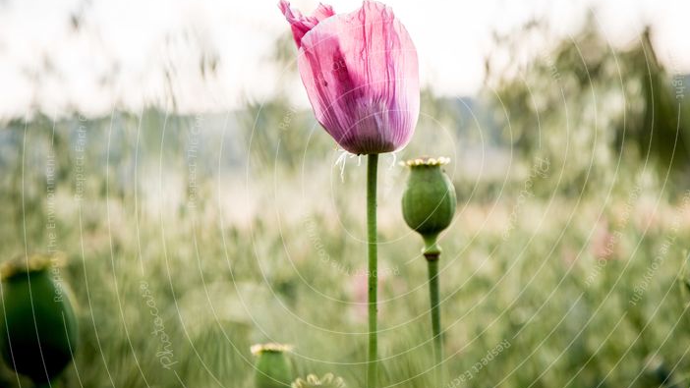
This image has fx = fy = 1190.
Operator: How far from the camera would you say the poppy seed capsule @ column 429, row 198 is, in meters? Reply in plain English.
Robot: Somewhere near 0.599 m.
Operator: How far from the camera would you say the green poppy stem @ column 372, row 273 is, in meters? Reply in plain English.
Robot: Somewhere near 0.605 m.
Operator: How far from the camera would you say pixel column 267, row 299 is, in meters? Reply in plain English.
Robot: Somewhere near 0.782 m.
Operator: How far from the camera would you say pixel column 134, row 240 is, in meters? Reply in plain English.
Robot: Somewhere near 0.774 m.
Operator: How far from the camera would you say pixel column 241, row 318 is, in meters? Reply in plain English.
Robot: Somewhere near 0.764 m.
